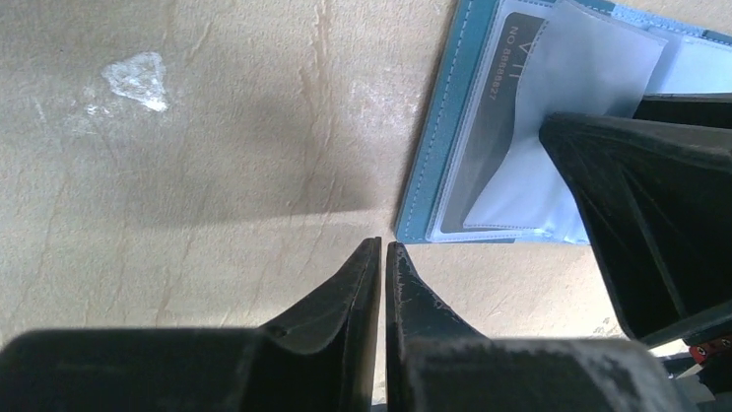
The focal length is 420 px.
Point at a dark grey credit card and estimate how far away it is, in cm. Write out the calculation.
Position in the image: (491, 133)
Edges: (461, 231), (522, 12)
Size in the image = sqrt((522 - 461)**2 + (231 - 12)**2) = 227 px
Physical size ~ 8.7 cm
Distance from the camera = focal length * physical size / size in the image = 420 * 8.7 / 227 = 16.1 cm
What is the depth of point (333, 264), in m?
0.18
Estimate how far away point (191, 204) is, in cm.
14.5
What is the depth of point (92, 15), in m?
0.11
